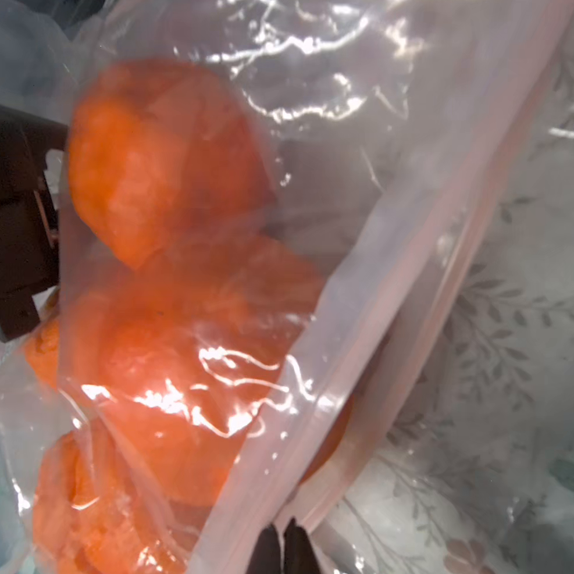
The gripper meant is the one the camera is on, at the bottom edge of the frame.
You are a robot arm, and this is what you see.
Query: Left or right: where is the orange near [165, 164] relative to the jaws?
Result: Left
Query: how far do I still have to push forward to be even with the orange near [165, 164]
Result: Approximately 53 mm
